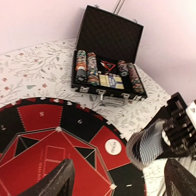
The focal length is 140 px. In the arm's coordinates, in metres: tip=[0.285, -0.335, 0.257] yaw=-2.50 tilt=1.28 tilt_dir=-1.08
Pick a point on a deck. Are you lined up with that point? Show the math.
Deck: at (151, 143)
Spot straight below the gripper: (68, 189)
Error right in the image ≈ 0.062 m
Error up in the image ≈ 0.048 m
Image right, in the arm's axes = (cos(yaw), sin(yaw)) = (cos(-2.50), sin(-2.50)) = (-0.801, -0.598)
Image up, in the arm's axes = (-sin(yaw), cos(yaw)) = (0.598, -0.801)
Move = error right × image right + error up × image up = 0.062 × (-0.801, -0.598) + 0.048 × (0.598, -0.801) = (-0.021, -0.076) m
New position = tip + move = (0.285, -0.335) + (-0.021, -0.076) = (0.264, -0.411) m
Distance to move = √((-0.021)² + (-0.076)²) = 0.079 m
Lined up (within 0.02 m)? 0.079 ≥ 0.02, so no
